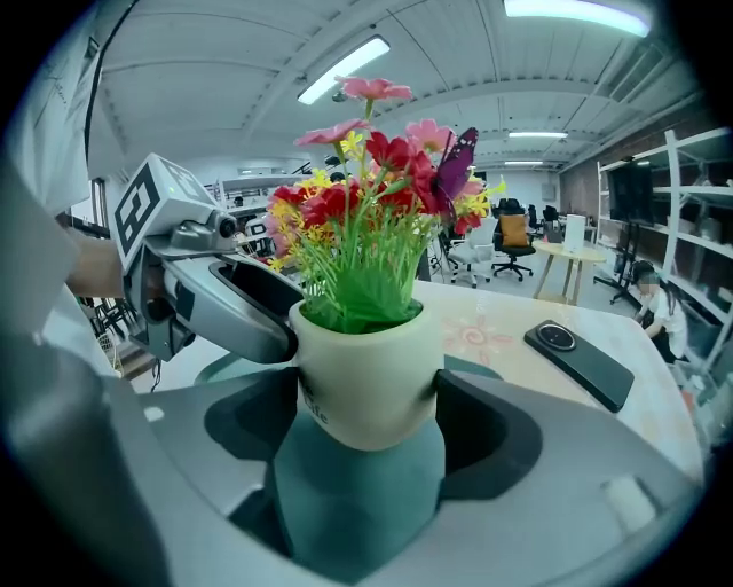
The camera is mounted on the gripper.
Is the point at (x=320, y=163) nearer than 7 m to the camera or not? Return JSON.
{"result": true}

depth check: the point at (x=483, y=224) vs the point at (x=364, y=393), which is farther
Return JSON.
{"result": "point at (x=483, y=224)"}

Work out how far the point at (x=309, y=419) is from the camera's viewpoint. Give it in m. Return JSON.
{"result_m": 0.15}

